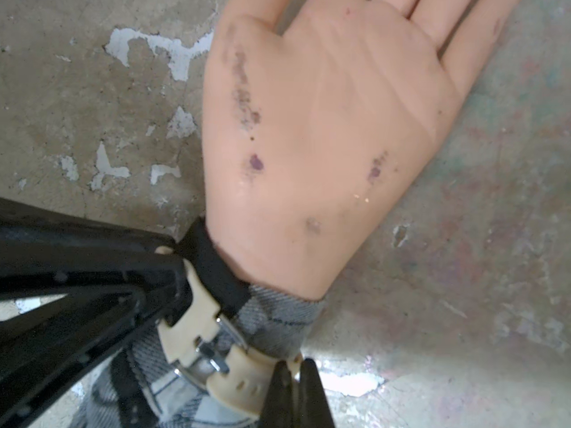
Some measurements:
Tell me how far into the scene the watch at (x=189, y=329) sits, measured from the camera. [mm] Looks like 95 millimetres.
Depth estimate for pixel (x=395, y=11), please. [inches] 4.1 inches, roughly.
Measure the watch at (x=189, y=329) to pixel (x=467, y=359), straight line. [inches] approx 4.5 inches
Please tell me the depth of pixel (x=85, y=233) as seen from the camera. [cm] Looks like 9.5 centimetres.
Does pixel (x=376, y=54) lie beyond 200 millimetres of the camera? no
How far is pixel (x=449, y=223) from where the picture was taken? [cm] The camera is 12.7 centimetres from pixel (x=449, y=223).
